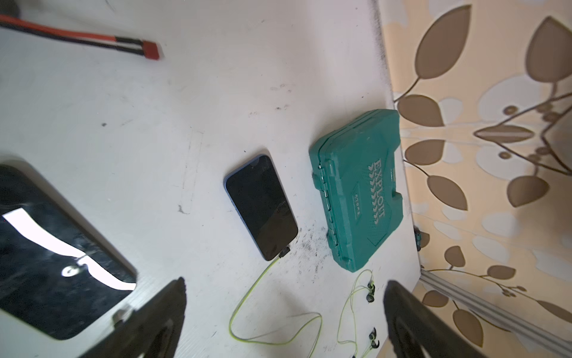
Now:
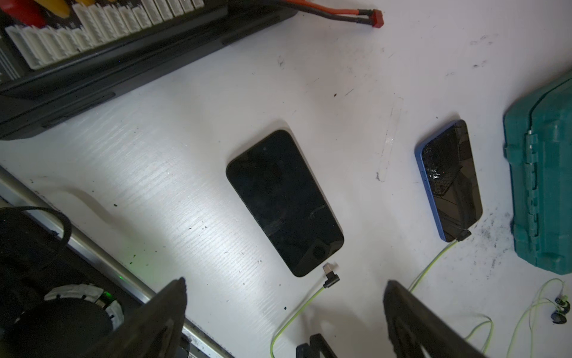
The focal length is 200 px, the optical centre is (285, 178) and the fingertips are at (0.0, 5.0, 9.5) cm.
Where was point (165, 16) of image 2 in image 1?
out of view
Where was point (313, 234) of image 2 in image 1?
[81, 284]
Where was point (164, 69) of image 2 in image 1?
out of view
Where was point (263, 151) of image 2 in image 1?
out of view
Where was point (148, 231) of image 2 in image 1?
out of view
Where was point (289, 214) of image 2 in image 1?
[32, 270]
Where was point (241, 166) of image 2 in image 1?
out of view
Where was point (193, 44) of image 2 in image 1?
out of view
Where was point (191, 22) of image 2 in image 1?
out of view
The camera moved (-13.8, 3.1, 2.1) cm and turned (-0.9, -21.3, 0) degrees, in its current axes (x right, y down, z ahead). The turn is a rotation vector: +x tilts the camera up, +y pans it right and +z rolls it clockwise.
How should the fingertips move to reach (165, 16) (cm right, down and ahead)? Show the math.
In image 1: out of view, so can't triangulate
Depth by eye ≈ 12.6 cm
Right of the camera ≈ -7.6 cm
Down from the camera ≈ -9.6 cm
Offset = (right, down, depth) - fingertips = (-7.6, -9.6, 12.6) - (0.0, 5.0, 9.5) = (-7.6, -14.6, 3.1) cm
Between the fingers? no
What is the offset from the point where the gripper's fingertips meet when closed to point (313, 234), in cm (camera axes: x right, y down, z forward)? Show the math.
In image 1: (81, 284)
Lens distortion: small
Without the rotation = (81, 284) rotated by (0.9, 21.3, 0) degrees = (196, 256)
Parallax in x = 196 - 313 = -117 px
Pixels from centre = 196 - 285 = -89 px
Depth = (focal length × move right - pixels from centre × move ahead) / parallax = (200 × (-13.8) - (-89) × 2.1) / (-117) = (-2760 - (-186.9)) / (-117) = -2573.1 / (-117) = 22.0 cm
Right of the camera ≈ 3.1 cm
Down from the camera ≈ 5.8 cm
Offset = (right, down, depth) - fingertips = (3.1, 5.8, 22.0) - (0.0, 5.0, 9.5) = (3.1, 0.8, 12.5) cm
Between the fingers? no
